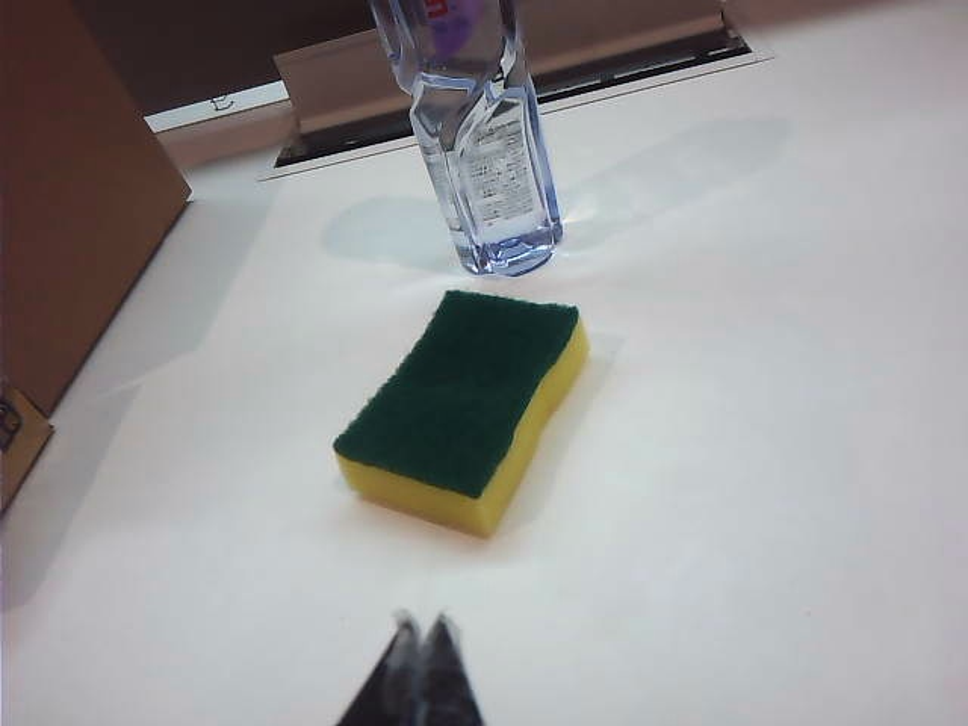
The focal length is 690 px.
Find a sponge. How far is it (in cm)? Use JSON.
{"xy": [439, 449], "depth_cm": 26.5}
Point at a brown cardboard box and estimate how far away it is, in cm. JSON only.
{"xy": [93, 189], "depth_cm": 44.4}
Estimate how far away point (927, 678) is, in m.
0.196
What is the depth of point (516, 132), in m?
0.327
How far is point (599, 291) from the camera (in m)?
0.350
